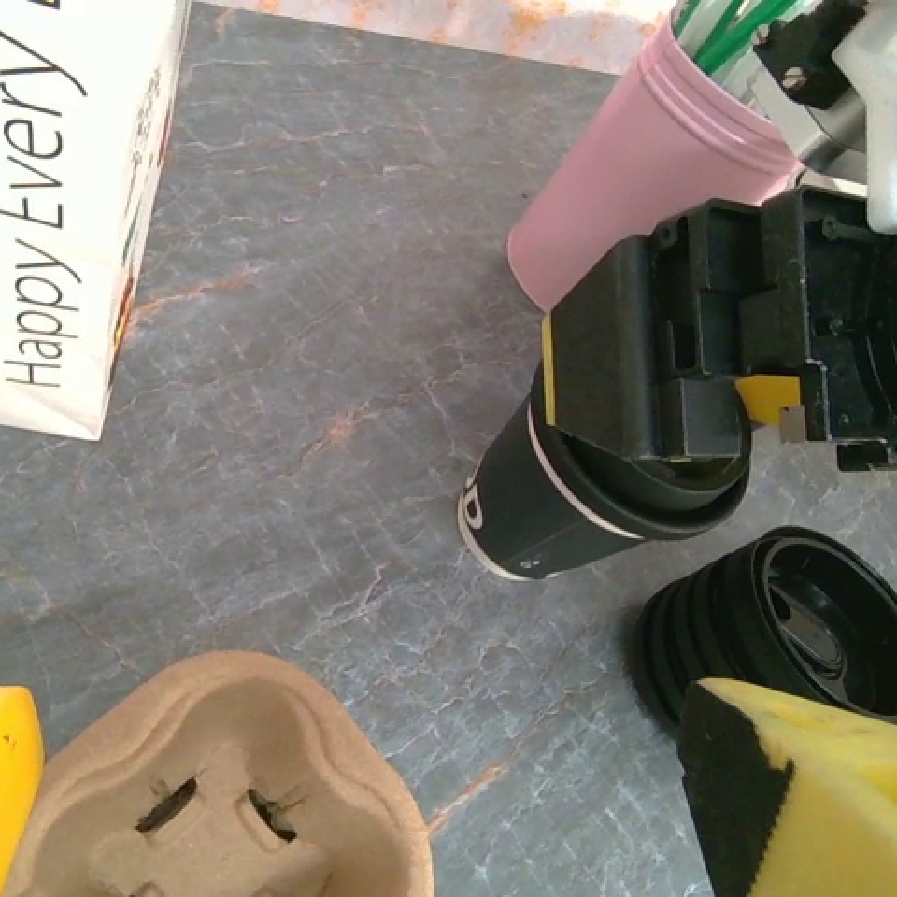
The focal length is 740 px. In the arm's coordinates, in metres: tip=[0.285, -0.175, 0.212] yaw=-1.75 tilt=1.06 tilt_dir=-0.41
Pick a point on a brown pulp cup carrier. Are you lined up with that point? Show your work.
Brown pulp cup carrier: at (223, 785)
Going straight down, the gripper lands at: (157, 831)
Offset right in the picture: about 0.019 m
Offset up in the picture: about 0.014 m
Picture right, in the arm's axes = (cos(yaw), sin(yaw)) = (cos(-1.75), sin(-1.75)) = (-0.178, -0.984)
Picture up, in the arm's axes = (-sin(yaw), cos(yaw)) = (0.984, -0.178)
Move = offset right * picture right + offset up * picture up = 0.019 * (-0.178, -0.984) + 0.014 * (0.984, -0.178) = (0.010, -0.021) m
New position = tip + move = (0.285, -0.175) + (0.010, -0.021) = (0.295, -0.196) m
Distance to move = sqrt(0.010^2 + (-0.021)^2) = 0.023 m
Lined up (within 0.02 m)? 0.023 >= 0.02, so no
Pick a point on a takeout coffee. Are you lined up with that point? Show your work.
Takeout coffee: at (563, 509)
Going straight down, the gripper lands at: (157, 831)
Offset right in the picture: about 0.127 m
Offset up in the picture: about 0.107 m
Picture right, in the arm's axes = (cos(yaw), sin(yaw)) = (cos(-1.75), sin(-1.75)) = (-0.178, -0.984)
Picture up, in the arm's axes = (-sin(yaw), cos(yaw)) = (0.984, -0.178)
Move = offset right * picture right + offset up * picture up = 0.127 * (-0.178, -0.984) + 0.107 * (0.984, -0.178) = (0.083, -0.144) m
New position = tip + move = (0.285, -0.175) + (0.083, -0.144) = (0.368, -0.319) m
Distance to move = sqrt(0.083^2 + (-0.144)^2) = 0.166 m
Lined up (within 0.02 m)? 0.166 >= 0.02, so no
